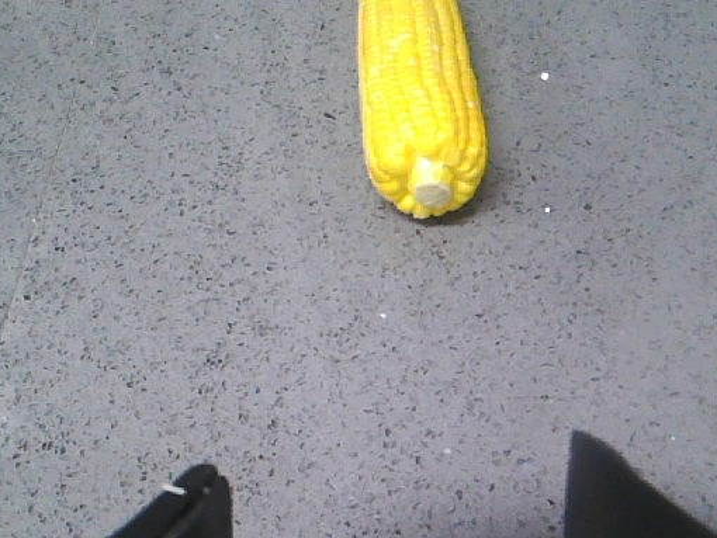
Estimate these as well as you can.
[request] you need to point at the corn near (423, 120) - up or down in your camera picture? Answer in JSON.
[reply] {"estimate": "up"}
[request] Along the approach vector, what's the offset from the TCP to the corn near (423, 120)? Use centimeters. Answer in JSON.
[reply] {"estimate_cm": 17.7}
[request] Is the corn near (423, 120) left or right of the gripper, and by how much? Use centimeters. Answer in JSON. Positive means right.
[reply] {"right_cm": 0.9}
